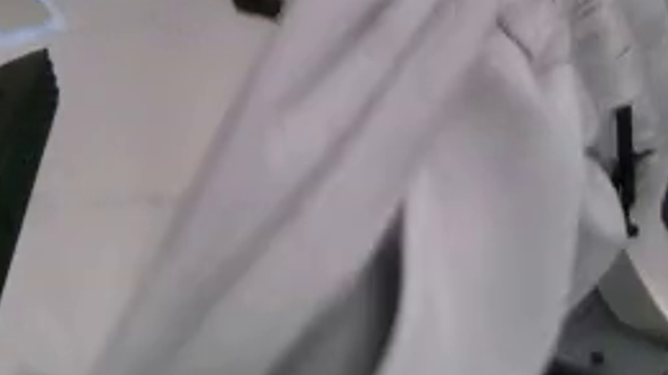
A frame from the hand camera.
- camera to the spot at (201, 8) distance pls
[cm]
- 140.7 cm
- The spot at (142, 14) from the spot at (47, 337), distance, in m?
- 0.562 m
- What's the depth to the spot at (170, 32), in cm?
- 140.4 cm
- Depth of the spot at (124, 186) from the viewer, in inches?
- 51.8 in
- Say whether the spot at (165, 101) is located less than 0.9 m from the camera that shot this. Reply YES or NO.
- NO
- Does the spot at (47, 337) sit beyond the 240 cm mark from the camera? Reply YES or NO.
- NO
